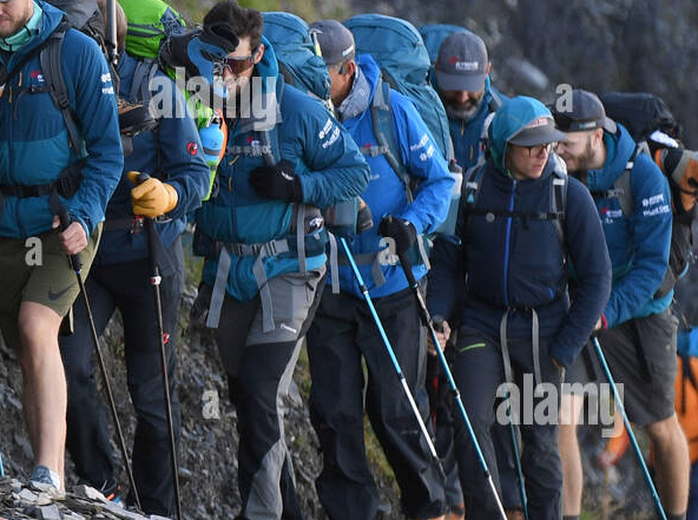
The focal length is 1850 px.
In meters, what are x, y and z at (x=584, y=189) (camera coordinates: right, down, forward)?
(1.31, -0.40, 10.46)

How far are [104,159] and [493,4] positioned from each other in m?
15.7

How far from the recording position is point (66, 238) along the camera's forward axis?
810cm

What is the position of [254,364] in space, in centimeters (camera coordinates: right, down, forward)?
(-49, 54, 947)

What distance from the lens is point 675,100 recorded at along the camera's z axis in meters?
25.3

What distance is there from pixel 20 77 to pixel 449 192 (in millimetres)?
2735

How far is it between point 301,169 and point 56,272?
1623mm

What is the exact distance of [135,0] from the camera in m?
9.45

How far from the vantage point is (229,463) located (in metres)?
12.4

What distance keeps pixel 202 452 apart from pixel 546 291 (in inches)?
111

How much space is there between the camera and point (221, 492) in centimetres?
1220

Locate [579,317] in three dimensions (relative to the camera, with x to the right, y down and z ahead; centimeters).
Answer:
(128, 32, 1045)

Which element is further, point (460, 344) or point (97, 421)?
point (460, 344)

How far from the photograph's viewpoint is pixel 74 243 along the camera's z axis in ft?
26.6

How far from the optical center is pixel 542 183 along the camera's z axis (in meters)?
10.4

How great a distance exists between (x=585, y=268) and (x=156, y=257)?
268 cm

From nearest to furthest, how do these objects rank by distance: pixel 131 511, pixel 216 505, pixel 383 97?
pixel 131 511, pixel 383 97, pixel 216 505

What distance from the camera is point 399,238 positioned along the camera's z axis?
992 centimetres

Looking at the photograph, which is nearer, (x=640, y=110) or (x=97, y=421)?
(x=97, y=421)

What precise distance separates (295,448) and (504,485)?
1.87 meters

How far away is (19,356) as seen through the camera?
837cm

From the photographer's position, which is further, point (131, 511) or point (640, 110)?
point (640, 110)

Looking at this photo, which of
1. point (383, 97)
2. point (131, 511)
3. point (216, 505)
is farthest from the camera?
point (216, 505)
